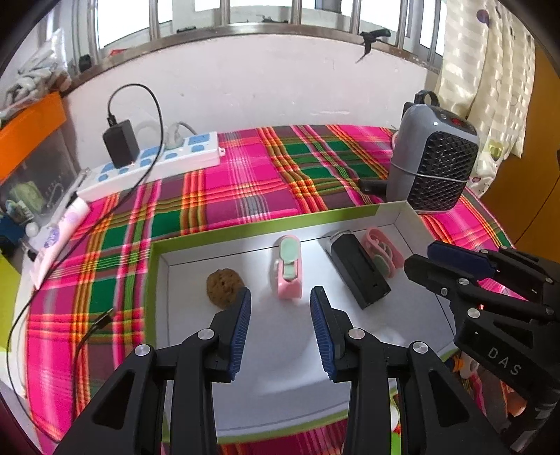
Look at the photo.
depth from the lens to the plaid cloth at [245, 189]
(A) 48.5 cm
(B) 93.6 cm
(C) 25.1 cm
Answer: C
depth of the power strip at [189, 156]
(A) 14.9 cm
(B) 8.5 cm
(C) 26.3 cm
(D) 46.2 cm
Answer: C
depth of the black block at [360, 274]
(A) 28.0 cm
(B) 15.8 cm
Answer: B
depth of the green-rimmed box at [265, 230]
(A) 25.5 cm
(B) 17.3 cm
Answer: B
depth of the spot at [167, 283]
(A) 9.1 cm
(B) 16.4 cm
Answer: B
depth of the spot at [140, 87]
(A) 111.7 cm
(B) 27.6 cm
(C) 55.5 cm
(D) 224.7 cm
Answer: B
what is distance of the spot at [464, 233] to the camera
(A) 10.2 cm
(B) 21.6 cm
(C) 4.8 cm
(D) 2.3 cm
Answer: B
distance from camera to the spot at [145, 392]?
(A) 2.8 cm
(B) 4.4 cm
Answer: B
